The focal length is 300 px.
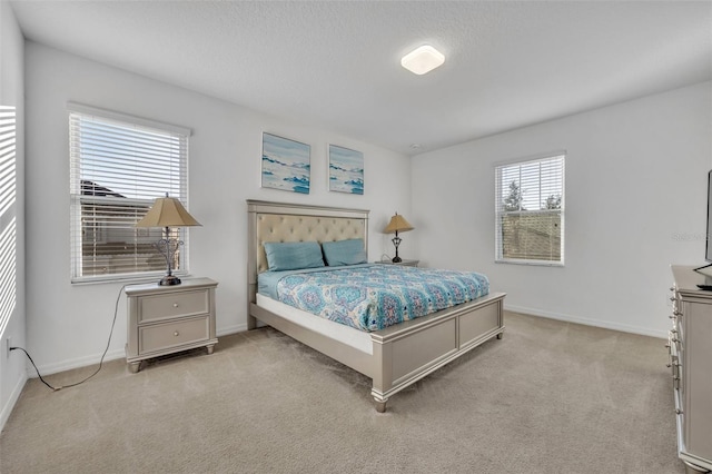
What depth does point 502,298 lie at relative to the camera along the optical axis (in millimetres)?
3025

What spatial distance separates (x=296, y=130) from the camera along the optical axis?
3922mm

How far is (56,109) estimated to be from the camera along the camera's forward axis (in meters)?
2.41

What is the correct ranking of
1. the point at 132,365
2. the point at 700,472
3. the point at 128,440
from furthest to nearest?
the point at 132,365
the point at 128,440
the point at 700,472

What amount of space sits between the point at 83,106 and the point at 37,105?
0.28m

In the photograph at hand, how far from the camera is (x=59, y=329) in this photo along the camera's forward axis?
7.91ft

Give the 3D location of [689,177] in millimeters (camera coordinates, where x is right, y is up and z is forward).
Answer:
(3310, 591, 2969)

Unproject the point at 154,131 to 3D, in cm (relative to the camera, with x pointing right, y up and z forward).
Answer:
(-195, 102, 289)

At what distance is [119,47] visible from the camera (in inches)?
93.3

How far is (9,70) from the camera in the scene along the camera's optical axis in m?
1.91

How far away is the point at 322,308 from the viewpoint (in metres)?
2.35

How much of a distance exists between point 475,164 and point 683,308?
140 inches

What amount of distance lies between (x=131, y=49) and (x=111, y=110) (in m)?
0.58

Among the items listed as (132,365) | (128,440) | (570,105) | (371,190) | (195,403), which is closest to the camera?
(128,440)

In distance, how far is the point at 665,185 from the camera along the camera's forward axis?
3094 millimetres

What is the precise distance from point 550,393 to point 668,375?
1063mm

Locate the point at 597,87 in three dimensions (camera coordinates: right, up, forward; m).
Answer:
(2.40, 1.48, 2.96)

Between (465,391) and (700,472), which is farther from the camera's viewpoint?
(465,391)

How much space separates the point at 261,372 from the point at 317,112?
287 cm

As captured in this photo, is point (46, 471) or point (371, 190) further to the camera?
point (371, 190)

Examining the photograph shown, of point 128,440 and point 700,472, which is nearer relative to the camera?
point 700,472

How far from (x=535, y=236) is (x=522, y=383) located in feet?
8.11

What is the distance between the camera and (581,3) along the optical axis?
1.91 m
